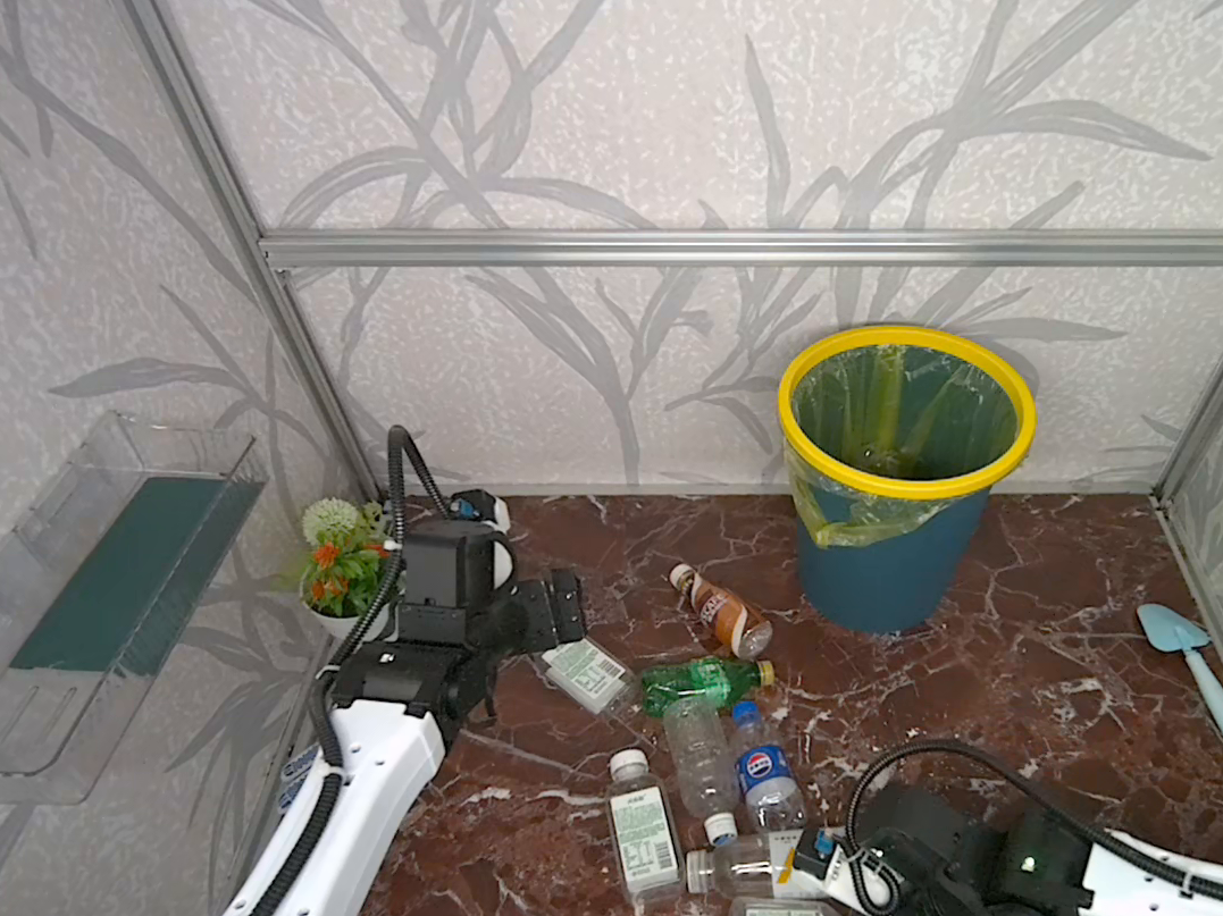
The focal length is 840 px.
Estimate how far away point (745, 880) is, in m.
0.818
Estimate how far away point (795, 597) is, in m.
1.124
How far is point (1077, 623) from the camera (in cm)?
109.7
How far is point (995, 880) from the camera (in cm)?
56.5
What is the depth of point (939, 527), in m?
0.854
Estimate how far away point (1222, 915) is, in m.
0.486
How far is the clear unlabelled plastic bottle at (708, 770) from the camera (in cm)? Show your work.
Real span ≈ 17.0 cm
Edge pixels: (692, 696), (724, 843)
Span in pixels = √((724 − 692)² + (843 − 696)²) = 150 px
Distance from the camera = focal length × real span / span in pixels = 840 × 17.0 / 150 = 95.2 cm
